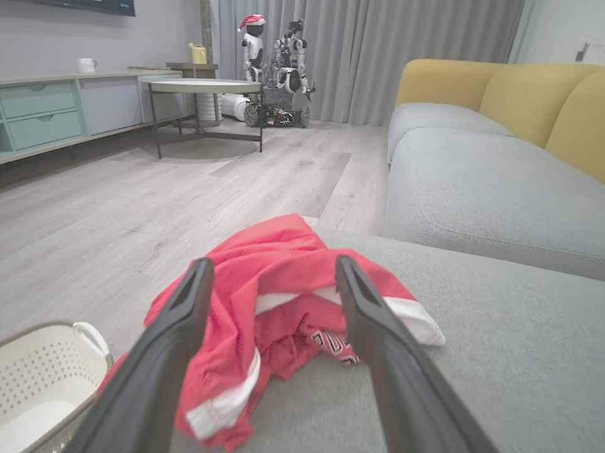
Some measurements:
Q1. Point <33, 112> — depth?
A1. roughly 56.1 in

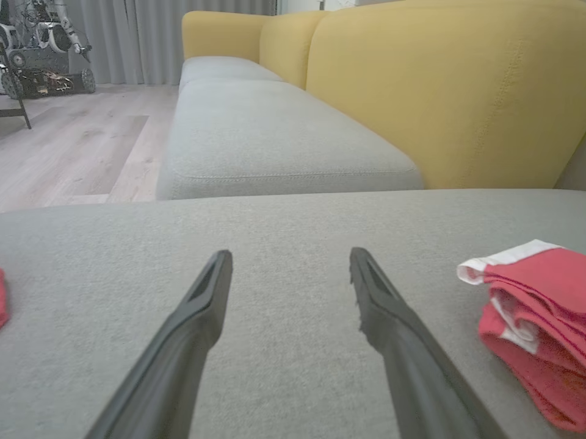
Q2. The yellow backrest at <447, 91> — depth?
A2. roughly 25.4 in

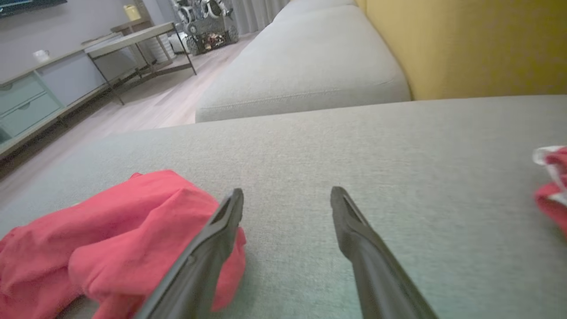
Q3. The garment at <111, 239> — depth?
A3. roughly 5.5 in

